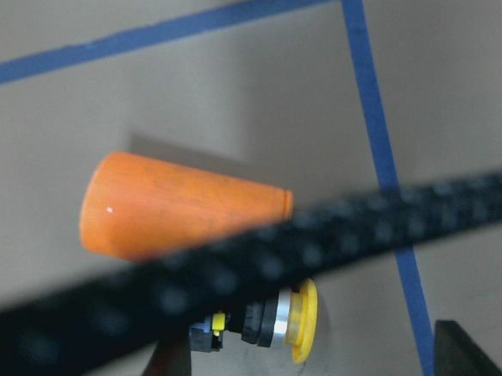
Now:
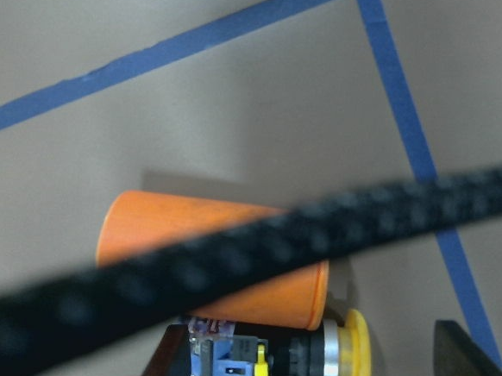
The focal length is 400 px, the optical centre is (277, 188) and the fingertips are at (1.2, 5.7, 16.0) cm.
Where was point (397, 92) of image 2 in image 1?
[368, 92]
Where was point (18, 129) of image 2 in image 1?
[19, 85]
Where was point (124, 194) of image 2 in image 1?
[113, 154]
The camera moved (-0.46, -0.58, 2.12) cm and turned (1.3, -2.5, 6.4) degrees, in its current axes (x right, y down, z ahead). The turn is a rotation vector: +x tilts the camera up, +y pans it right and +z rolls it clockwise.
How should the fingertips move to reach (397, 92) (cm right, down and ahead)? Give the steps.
Same point in image 1: (368, 92)
Lens distortion: small
Without the rotation = (368, 92) rotated by (-1.3, 2.5, -6.4) degrees = (375, 90)
Shift in x = 375 - 397 = -22 px
Pixels from centre = 375 - 277 = 98 px
Depth = (focal length * move right - pixels from centre * move ahead) / shift = (400 * (-0.46) - 98 * 2.12) / (-22) = (-184 - 207.76) / (-22) = -391.76 / (-22) = 17.8 cm
Right of the camera = (x - centre x) * depth / focal length = (397 - 277) * 17.8 / 400 = 5.3 cm
Down from the camera = (y - centre y) * depth / focal length = (92 - 188) * 17.8 / 400 = -4.3 cm
Offset = (right, down, depth) - fingertips = (5.3, -4.3, 17.8) - (1.2, 5.7, 16.0) = (4.1, -10.0, 1.8) cm
Is that point where the fingertips would close? no
